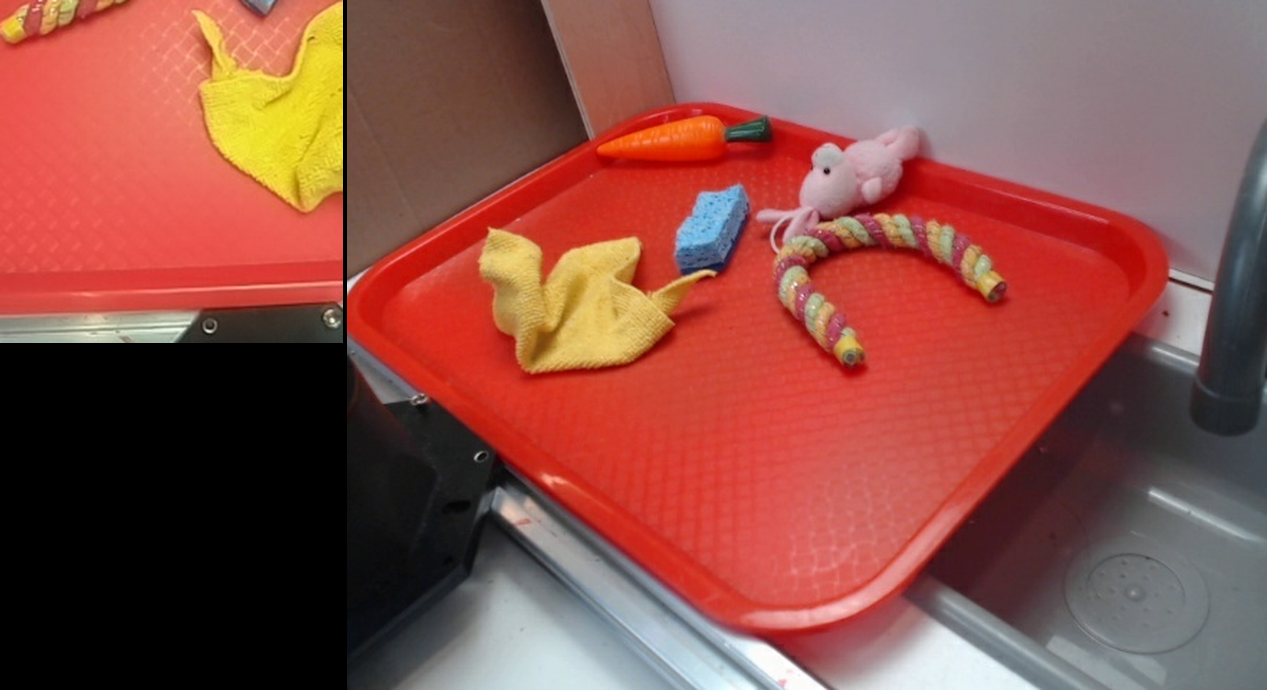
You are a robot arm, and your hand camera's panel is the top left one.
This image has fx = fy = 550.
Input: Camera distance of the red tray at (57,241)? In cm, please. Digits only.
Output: 28.9
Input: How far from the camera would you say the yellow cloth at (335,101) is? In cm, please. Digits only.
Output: 26.9
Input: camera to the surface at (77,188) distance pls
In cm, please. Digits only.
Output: 29.0
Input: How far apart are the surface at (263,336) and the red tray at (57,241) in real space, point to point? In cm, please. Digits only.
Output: 11.5
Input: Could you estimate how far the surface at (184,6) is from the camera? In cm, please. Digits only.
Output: 28.9
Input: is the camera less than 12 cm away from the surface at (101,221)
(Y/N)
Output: N
